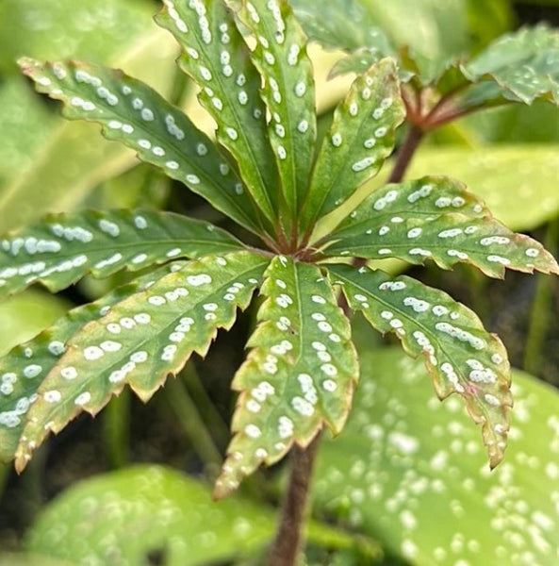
**Question:** How far should the jaws open to grab the green leaflet at x=142, y=341? No need to be exact. Tell me briefly.
**Answer:** Looks like 2 cm.

**Question:** In the real world, how long is the green leaflet at x=142, y=341? No need to be exact. Answer in a sentence.
**Answer:** It's 8 cm long.

**Question:** Estimate the real-world distance between the green leaflet at x=142, y=341 and the plant stem at x=294, y=507. No need to be exact. Tell me briefly.
**Answer:** Straight line: 12 cm.

